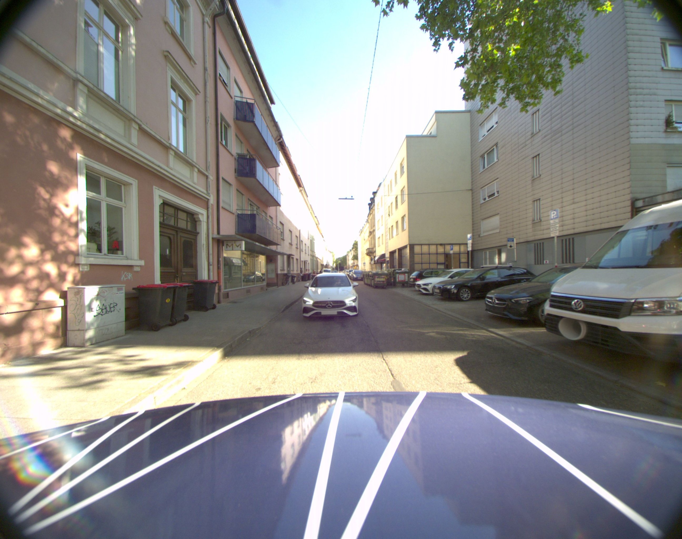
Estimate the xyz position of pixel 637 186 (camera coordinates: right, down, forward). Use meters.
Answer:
(12.46, -3.62, 10.10)

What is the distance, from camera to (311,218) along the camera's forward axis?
147 feet

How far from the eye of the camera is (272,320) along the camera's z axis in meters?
8.10

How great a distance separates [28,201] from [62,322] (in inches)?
81.5

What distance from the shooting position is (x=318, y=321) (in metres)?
7.10

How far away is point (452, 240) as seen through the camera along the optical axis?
72.8 feet

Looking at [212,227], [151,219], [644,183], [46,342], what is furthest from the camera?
[644,183]

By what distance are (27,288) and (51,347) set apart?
1.08 m

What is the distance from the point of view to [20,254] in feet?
12.4

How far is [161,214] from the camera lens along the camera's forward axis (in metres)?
7.09

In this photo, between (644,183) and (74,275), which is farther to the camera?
(644,183)

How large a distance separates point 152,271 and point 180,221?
9.92 ft

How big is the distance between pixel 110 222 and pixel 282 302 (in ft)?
22.9

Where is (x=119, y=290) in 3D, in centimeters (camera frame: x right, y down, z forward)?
(-509, 43, 545)

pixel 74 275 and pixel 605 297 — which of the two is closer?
pixel 605 297

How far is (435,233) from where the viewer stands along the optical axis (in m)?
22.2

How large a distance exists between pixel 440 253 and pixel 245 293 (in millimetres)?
17648

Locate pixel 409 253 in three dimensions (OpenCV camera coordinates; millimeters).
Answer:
(6230, -1715, 22229)

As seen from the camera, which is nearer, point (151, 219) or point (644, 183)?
point (151, 219)

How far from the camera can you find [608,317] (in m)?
3.39

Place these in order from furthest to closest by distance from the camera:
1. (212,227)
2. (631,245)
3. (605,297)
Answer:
(212,227), (631,245), (605,297)

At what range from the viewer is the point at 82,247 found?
479cm

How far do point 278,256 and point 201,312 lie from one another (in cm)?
1150
